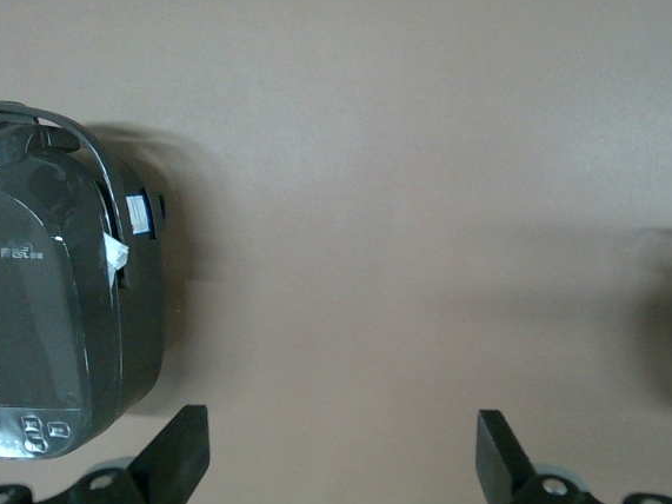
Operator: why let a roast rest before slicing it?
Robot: Resting helps the meat hold on to its juices, so less runs out when you cut it.
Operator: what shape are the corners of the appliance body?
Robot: Rounded
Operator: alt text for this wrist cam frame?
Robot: A dark rice cooker at the left edge of a plain pale surface, with two black gripper fingers at the bottom.
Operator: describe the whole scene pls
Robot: A glossy dark appliance that looks like a rice cooker is partly in view on the left, with a carry handle and a few buttons. The rest is mostly a bare, pale beige-grey surface with soft shadows, including a dark one at the right edge. Two black gripper fingers reach in from the bottom.
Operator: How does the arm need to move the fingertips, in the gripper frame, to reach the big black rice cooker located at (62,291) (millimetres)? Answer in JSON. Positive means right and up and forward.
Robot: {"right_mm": -299, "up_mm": 7, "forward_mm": 289}
